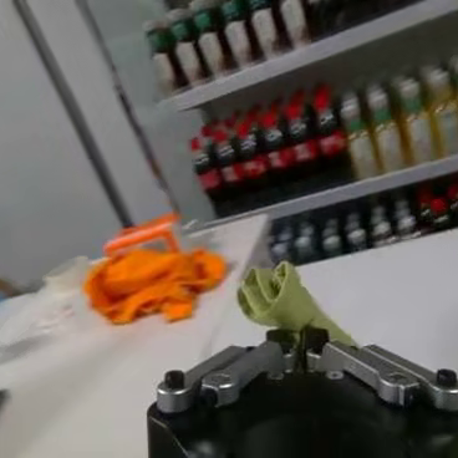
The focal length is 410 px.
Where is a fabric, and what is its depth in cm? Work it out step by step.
Position in the image: (144, 281)
Opposite edges: (85, 289), (220, 280)
Apparent size = sqrt((220 - 85)^2 + (289 - 280)^2) = 135 px
Physical size ≈ 22.7 cm
Distance from the camera = focal length * physical size / apparent size = 410 * 22.7 / 135 = 68.9 cm
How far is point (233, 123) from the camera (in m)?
1.19
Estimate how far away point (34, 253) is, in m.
2.11
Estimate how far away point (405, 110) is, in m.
1.01
